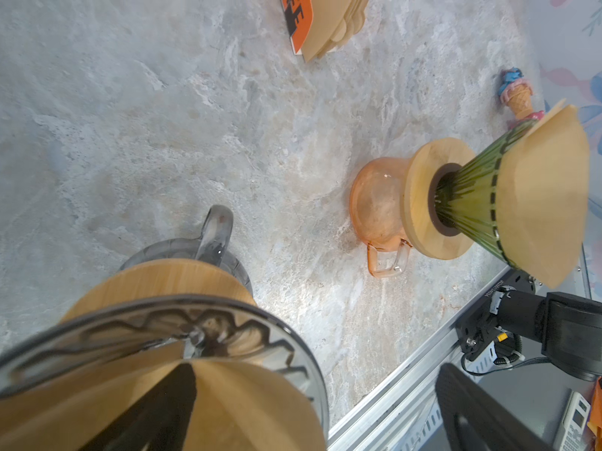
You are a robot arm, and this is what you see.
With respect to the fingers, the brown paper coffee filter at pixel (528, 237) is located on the right.
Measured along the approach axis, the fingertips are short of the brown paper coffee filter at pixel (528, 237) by 6.4 cm.
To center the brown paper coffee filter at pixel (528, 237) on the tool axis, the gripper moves 12.1 cm to the right and 2.0 cm up.
